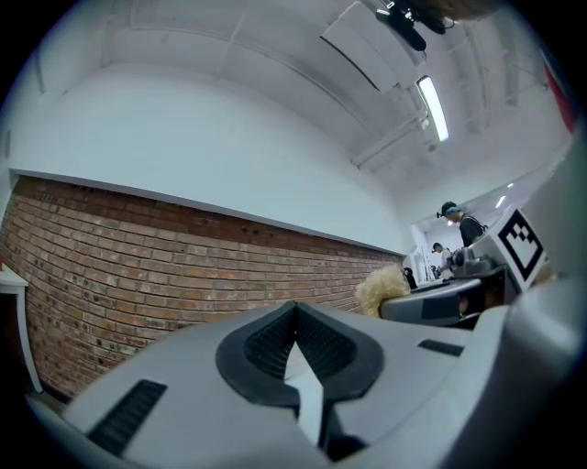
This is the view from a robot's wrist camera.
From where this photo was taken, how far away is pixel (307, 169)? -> 1290mm
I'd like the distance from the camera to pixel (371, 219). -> 1780mm
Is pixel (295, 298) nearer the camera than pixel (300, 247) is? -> Yes
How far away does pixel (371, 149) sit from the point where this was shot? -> 1947mm
